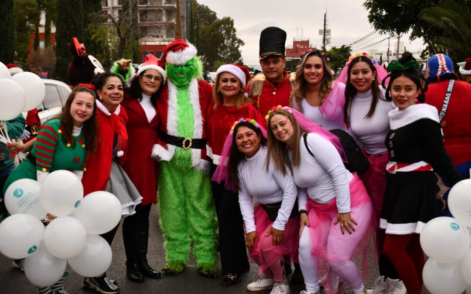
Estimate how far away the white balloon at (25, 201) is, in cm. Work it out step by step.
Opposite edges: (4, 199), (41, 199)
Real size: about 26.7 cm
Size in the image = 41 - 4 = 37 px
Focal length: about 430 px
Depth = focal length * real size / size in the image = 430 * 26.7 / 37 = 310.3 cm
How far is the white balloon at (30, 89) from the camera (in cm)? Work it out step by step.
Opposite edges: (23, 71), (35, 108)
Real size: about 32.5 cm
Size in the image = sqrt((35 - 23)^2 + (108 - 71)^2) = 39 px
Depth = focal length * real size / size in the image = 430 * 32.5 / 39 = 358.3 cm
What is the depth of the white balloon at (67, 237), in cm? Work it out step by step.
Opposite edges: (43, 237), (86, 237)
Real size: about 29.9 cm
Size in the image = 86 - 43 = 43 px
Depth = focal length * real size / size in the image = 430 * 29.9 / 43 = 299.0 cm
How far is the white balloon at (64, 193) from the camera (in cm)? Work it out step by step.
Opposite edges: (61, 170), (61, 216)
Real size: about 32.1 cm
Size in the image = 216 - 170 = 46 px
Depth = focal length * real size / size in the image = 430 * 32.1 / 46 = 300.1 cm
